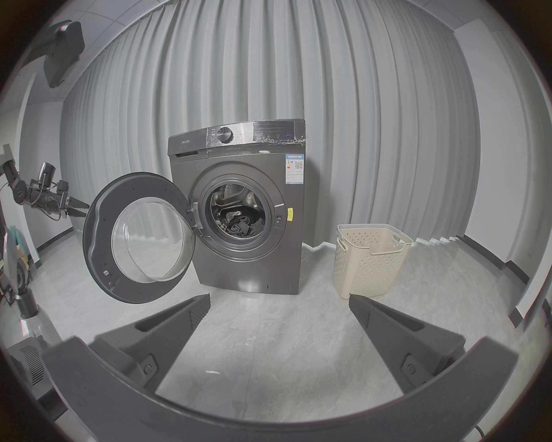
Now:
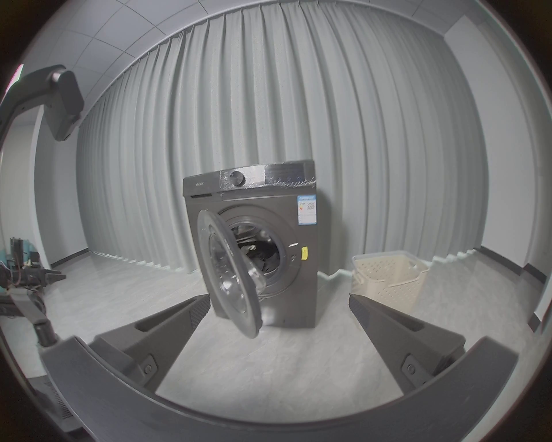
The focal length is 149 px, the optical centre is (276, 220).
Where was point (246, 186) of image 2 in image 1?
[233, 142]
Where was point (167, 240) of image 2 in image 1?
[152, 210]
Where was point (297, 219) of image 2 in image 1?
[284, 178]
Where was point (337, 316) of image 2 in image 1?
[320, 285]
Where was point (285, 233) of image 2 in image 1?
[271, 193]
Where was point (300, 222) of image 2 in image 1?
[287, 181]
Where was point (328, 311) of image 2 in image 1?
[312, 279]
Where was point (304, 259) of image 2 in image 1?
[289, 220]
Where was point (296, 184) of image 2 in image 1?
[285, 141]
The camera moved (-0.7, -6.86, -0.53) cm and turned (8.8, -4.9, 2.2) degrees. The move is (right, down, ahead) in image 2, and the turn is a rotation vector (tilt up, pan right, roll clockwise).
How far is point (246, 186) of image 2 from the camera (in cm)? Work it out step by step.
In image 1: (233, 142)
Lens distortion: too large to triangulate
Depth by eye ≈ 55.6 cm
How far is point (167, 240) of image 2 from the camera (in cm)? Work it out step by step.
In image 1: (152, 210)
Lens distortion: too large to triangulate
Depth by eye ≈ 132.2 cm
